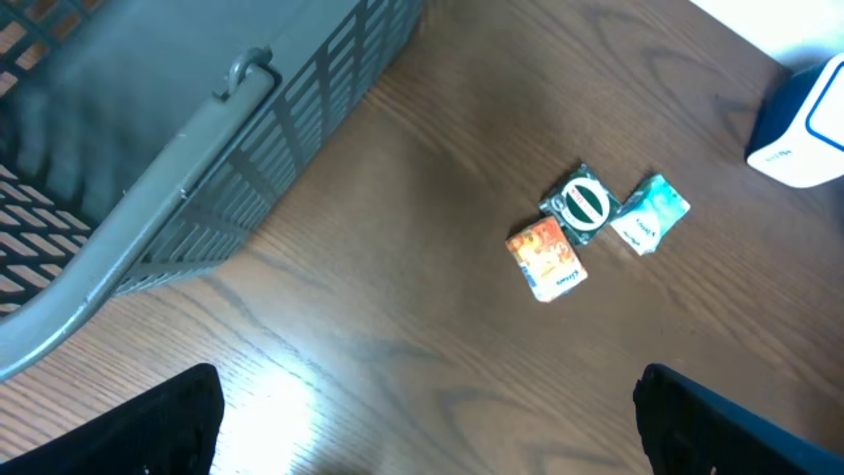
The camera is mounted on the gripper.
- farthest of the package at (541, 248) and the basket at (136, 206): The package
- the package at (541, 248) - width: 5.4 cm
- the packet at (582, 203) grasp width: 6.1 cm
- est. distance the basket at (136, 206) to the packet at (582, 203): 39.7 cm
